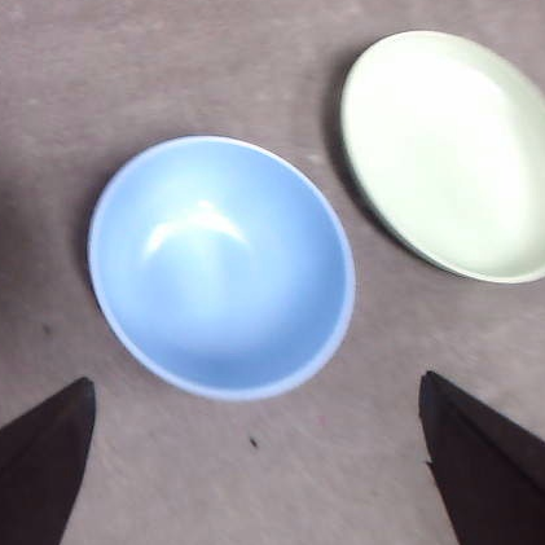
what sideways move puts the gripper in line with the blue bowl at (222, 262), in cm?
left 2.3 cm
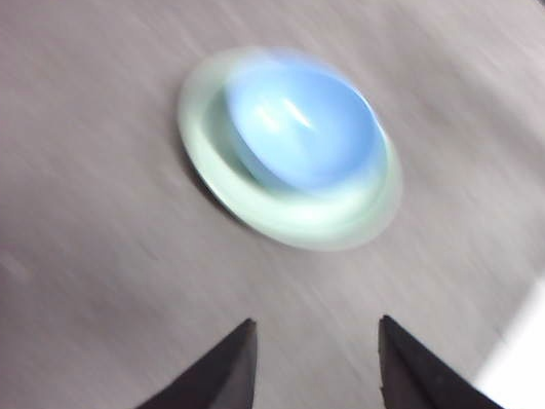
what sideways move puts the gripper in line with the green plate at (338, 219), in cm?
right 1.6 cm
